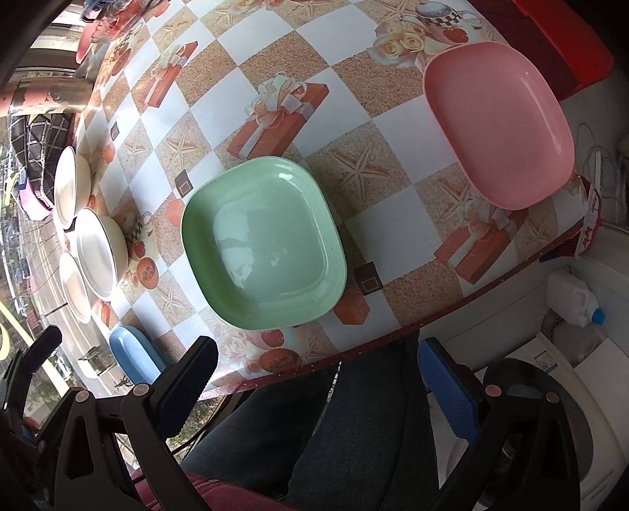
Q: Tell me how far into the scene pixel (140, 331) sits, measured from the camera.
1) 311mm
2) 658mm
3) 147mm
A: 1) 311mm
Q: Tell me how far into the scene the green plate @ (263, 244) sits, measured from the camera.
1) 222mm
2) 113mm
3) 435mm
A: 1) 222mm
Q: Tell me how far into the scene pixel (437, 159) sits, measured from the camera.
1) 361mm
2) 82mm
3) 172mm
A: 3) 172mm
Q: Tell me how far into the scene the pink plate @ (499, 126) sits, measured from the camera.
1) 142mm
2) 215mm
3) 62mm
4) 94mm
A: 1) 142mm
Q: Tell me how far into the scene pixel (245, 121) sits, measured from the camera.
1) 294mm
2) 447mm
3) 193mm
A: 3) 193mm
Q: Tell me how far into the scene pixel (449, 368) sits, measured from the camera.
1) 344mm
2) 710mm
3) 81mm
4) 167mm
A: 3) 81mm
